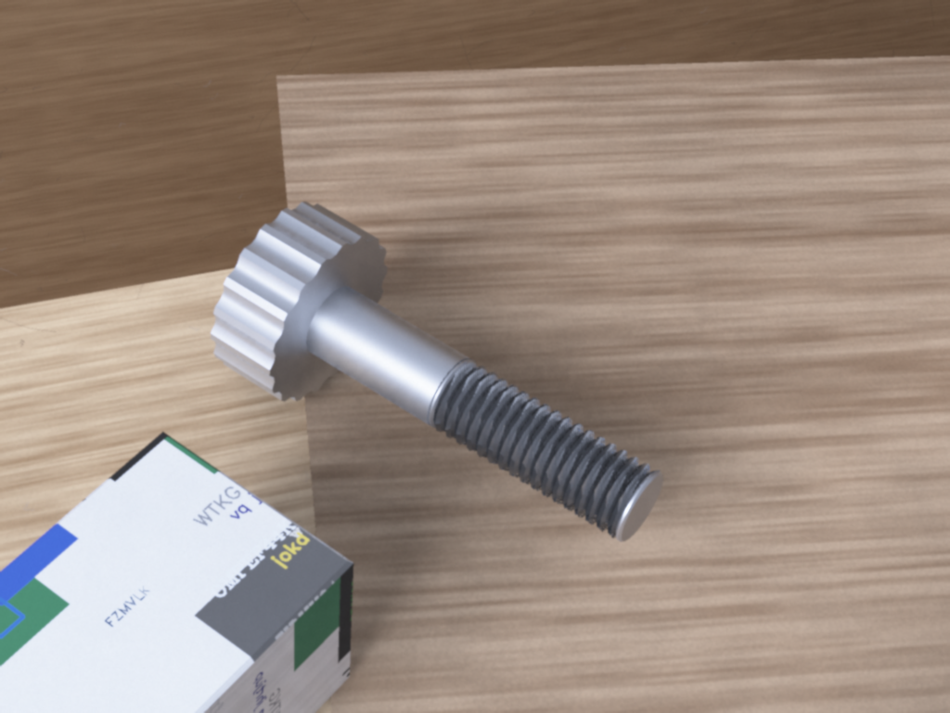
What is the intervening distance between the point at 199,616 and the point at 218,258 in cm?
61.8

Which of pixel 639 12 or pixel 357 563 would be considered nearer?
pixel 357 563

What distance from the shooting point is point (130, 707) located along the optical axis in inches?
12.07

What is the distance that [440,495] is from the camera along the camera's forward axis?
1.268ft

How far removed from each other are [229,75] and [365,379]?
1.591 feet

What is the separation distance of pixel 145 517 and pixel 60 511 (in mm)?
54

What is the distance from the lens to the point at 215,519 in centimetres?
33.2

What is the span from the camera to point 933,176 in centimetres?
45.9

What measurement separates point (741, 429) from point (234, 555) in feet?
0.410

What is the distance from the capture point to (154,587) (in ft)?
1.055

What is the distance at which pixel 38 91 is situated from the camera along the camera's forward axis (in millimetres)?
815

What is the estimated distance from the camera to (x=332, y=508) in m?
0.383

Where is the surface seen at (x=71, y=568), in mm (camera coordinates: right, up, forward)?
(-68, -36, 323)

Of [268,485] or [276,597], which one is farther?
[268,485]

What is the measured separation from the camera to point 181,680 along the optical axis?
0.310 meters

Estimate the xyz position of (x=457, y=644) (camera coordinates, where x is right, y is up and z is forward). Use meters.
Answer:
(-0.003, -0.055, 0.364)

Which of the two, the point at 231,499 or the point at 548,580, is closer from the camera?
the point at 231,499
